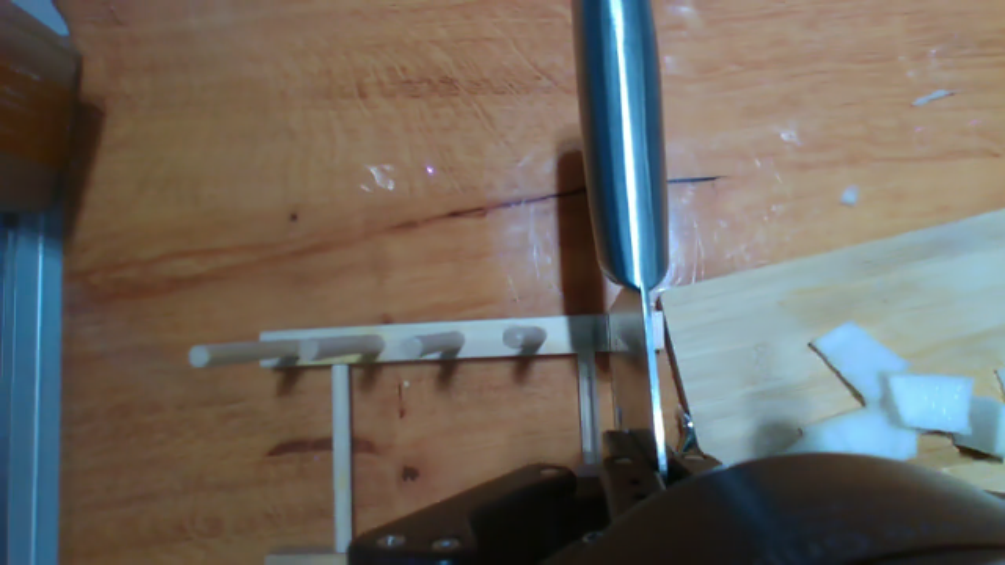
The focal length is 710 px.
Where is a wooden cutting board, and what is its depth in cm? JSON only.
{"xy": [785, 314], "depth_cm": 34.9}
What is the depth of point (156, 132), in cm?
41.3
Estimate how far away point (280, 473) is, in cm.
39.1
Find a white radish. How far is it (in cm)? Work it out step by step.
Location: (899, 400)
Opposite edges: (888, 403), (971, 403)
Size in pixels = 971 - 888 = 83 px
True size ≈ 3.6 cm
Distance = focal length × true size / size in pixels = 710 × 3.6 / 83 = 30.8 cm
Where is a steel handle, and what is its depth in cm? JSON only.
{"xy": [622, 142], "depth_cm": 17.8}
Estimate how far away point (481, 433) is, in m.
0.381
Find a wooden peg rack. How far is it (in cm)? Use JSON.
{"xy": [423, 341], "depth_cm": 36.7}
